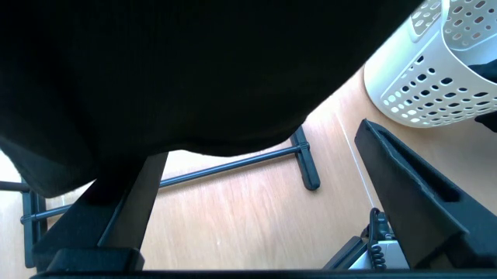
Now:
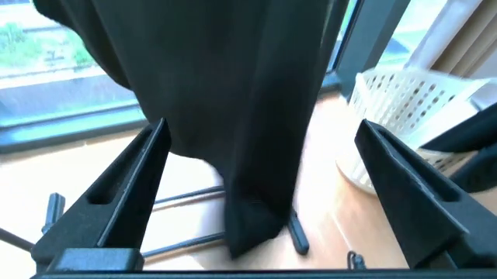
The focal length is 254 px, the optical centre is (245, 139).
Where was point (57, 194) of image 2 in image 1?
hidden
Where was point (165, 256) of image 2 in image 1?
[162, 193]
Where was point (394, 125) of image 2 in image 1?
[450, 32]
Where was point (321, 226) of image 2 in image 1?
[335, 160]
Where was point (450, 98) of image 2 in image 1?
out of view
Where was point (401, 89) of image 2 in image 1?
out of view
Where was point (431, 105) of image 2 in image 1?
out of view
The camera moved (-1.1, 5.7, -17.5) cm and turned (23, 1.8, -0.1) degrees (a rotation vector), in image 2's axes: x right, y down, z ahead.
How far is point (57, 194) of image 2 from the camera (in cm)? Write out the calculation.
Match in image 1: hidden, so can't triangulate
Depth ≈ 81.9 cm
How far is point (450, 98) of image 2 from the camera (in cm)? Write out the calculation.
Match in image 1: out of view, so can't triangulate
Depth ≈ 83.1 cm
